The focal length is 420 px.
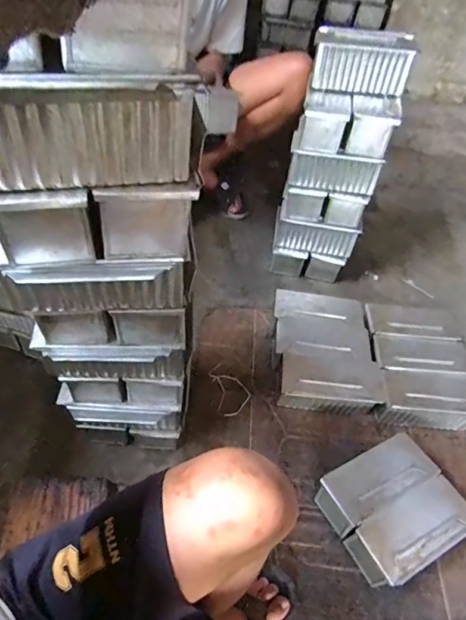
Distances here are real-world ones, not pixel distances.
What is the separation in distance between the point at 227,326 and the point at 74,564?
72.1 cm

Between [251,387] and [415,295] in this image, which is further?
[415,295]

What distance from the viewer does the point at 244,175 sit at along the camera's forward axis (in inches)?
55.06

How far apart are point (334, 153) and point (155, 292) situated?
652 millimetres

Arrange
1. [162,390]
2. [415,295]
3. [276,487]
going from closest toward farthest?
[276,487] < [162,390] < [415,295]

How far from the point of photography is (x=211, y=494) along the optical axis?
355 mm

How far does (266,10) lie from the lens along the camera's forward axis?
76.04 inches

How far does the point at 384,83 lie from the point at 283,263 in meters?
0.46

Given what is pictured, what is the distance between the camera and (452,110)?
2234mm

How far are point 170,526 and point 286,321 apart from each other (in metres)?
0.67

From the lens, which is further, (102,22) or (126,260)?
(126,260)

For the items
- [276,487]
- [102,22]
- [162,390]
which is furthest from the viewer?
[162,390]

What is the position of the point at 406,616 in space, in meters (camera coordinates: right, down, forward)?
(0.285, 0.505, 0.671)

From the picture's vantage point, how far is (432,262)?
1360mm

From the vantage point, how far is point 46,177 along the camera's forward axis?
34.5 centimetres

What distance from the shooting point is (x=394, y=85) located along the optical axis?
958 mm

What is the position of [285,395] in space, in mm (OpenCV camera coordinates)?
(107, 178, 865)

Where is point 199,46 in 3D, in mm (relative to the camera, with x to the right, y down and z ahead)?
(-96, -726, 1242)

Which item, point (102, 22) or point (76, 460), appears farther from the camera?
point (76, 460)

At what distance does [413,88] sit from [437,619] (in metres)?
2.24

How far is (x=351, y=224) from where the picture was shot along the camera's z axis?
1.09 m

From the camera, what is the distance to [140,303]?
496 mm

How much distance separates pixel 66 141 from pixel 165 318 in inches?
9.66
